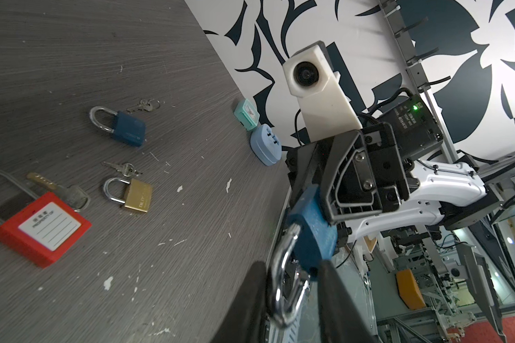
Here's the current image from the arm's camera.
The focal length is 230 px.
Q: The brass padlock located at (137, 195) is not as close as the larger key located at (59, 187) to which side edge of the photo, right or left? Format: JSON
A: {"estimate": "left"}
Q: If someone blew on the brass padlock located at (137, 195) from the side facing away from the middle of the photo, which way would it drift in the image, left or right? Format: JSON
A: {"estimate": "right"}
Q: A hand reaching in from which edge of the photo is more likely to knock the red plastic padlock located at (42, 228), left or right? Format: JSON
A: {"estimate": "left"}
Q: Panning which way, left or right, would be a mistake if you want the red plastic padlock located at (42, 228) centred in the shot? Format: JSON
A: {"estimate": "right"}
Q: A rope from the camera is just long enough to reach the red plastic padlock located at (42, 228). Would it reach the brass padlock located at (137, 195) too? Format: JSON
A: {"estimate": "no"}
